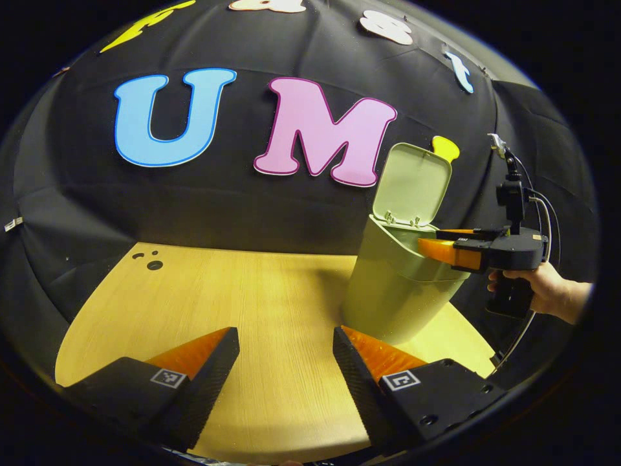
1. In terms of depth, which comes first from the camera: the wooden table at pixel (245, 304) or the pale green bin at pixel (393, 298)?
The pale green bin, it seems.
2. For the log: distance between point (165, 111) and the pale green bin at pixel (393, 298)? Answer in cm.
Roughly 64.4 centimetres in a straight line.
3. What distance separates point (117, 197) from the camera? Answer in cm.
It's about 38.6 centimetres away.
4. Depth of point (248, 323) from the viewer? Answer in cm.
About 40.0 centimetres.
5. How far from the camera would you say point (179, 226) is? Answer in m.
Close to 0.522 metres.
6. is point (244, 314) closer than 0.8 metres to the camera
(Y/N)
Y
